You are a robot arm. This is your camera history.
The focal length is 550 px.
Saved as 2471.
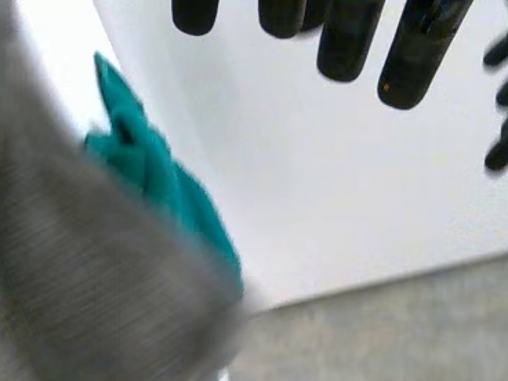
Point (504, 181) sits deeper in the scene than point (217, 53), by 0.16 m.
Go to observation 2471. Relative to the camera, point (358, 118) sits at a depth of 0.67 m.
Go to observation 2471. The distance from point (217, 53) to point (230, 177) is 0.16 m.
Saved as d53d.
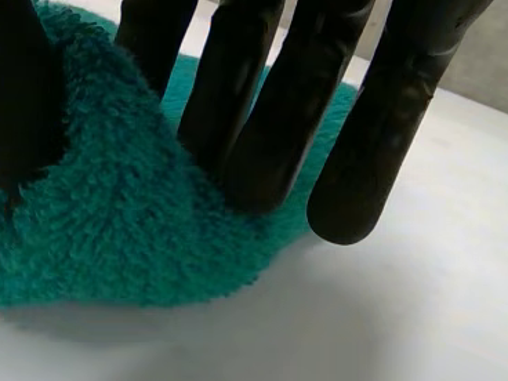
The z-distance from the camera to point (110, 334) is 0.12 m.
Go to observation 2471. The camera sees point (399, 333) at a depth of 0.77 m.
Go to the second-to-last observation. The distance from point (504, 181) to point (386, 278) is 0.21 m.
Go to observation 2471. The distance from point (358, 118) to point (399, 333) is 0.31 m.
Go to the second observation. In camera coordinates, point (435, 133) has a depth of 0.38 m.
